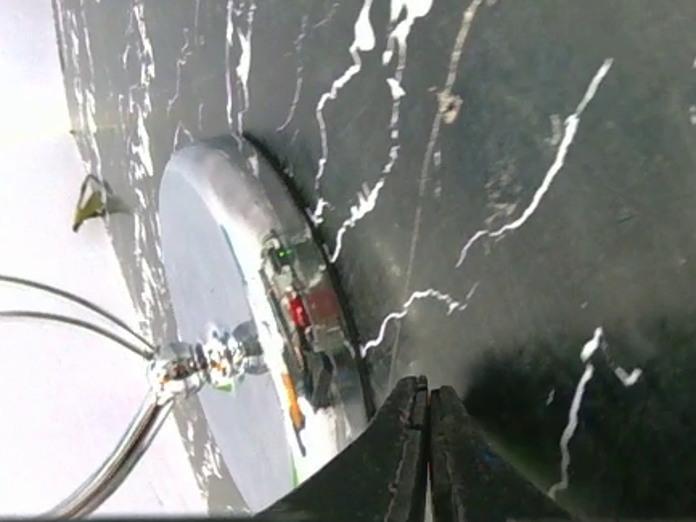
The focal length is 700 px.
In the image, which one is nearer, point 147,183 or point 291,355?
point 291,355

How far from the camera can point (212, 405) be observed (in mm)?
289

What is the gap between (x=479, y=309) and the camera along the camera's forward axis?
13.1 centimetres

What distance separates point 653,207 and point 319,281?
0.115 meters

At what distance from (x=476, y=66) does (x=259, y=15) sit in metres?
0.099

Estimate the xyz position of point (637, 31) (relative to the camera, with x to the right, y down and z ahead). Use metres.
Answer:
(0.036, -0.028, 0.083)

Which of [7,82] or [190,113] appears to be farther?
[7,82]

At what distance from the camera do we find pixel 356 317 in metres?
0.188

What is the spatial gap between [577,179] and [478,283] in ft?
0.118

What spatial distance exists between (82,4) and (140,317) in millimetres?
274

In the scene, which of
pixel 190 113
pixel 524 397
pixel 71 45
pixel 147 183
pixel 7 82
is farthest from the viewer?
pixel 7 82

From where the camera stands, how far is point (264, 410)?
8.63 inches

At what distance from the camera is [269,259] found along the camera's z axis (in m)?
0.194

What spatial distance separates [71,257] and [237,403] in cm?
48.2

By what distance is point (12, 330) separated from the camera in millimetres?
640

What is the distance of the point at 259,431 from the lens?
231 millimetres

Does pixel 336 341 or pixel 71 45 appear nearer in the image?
pixel 336 341

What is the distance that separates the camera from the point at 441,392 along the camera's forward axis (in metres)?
0.130

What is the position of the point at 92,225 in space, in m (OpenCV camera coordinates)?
(-0.239, -0.032, 0.698)

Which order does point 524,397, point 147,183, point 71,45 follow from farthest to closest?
point 71,45 > point 147,183 > point 524,397

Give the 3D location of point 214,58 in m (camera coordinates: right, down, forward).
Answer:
(-0.043, -0.067, 0.243)

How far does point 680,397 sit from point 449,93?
65 mm

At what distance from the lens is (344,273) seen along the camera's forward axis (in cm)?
18.8
